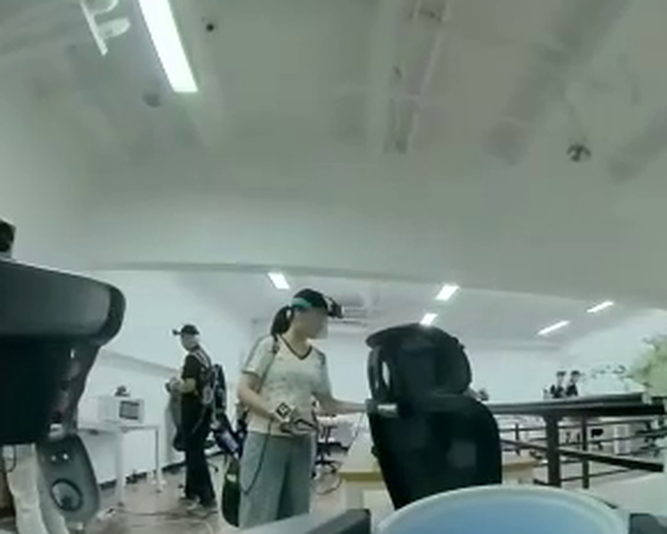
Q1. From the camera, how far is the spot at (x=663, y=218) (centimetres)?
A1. Roughly 296.6 cm.

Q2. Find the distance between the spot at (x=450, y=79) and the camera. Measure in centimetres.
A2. 277.2 cm or so.

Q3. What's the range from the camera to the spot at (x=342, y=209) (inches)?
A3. About 132.4 in from the camera.

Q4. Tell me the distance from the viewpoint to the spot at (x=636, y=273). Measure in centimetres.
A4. Around 289.0 cm.

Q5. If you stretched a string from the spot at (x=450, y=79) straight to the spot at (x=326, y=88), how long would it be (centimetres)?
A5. My estimate is 102.0 cm.

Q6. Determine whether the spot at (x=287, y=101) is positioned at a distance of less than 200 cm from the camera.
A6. no

